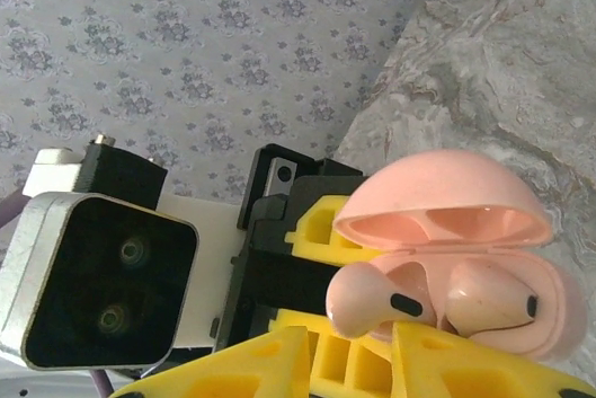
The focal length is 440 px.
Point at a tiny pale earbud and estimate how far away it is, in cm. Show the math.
Pixel: (488, 300)
Edge pixels: (447, 305), (529, 288)
Apparent size = sqrt((529 - 447)^2 + (305 - 288)^2) = 84 px
Physical size ≈ 1.6 cm
Distance = focal length * physical size / apparent size = 440 * 1.6 / 84 = 8.4 cm
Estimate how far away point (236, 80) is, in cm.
66.2
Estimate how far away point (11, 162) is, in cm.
57.9
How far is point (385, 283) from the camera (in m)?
0.088
